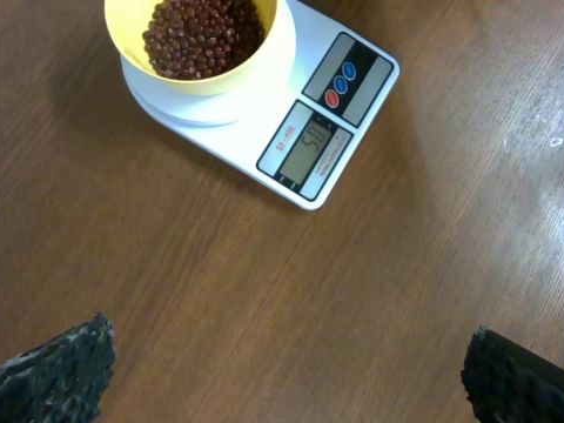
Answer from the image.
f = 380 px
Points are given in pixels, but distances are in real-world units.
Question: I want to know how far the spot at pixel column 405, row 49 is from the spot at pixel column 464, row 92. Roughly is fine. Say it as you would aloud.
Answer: seven centimetres

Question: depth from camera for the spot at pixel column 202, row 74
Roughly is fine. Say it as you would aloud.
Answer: twenty-nine centimetres

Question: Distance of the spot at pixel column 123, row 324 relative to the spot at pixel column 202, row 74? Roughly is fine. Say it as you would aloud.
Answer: twenty-one centimetres

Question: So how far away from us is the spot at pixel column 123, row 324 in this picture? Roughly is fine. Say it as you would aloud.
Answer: thirty-one centimetres

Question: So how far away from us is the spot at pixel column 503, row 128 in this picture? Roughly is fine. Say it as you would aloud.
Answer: thirty-three centimetres

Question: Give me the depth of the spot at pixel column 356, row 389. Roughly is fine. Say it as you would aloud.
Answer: thirty centimetres

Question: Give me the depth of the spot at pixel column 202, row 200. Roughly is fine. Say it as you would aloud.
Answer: thirty-three centimetres

